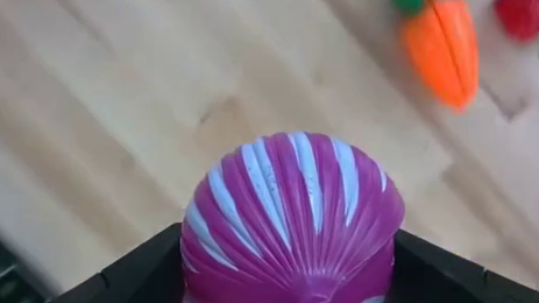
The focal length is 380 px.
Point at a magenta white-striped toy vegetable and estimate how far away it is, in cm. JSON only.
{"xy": [290, 246], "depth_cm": 8.0}
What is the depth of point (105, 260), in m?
0.329
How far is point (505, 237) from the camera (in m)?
0.304
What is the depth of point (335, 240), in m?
0.081
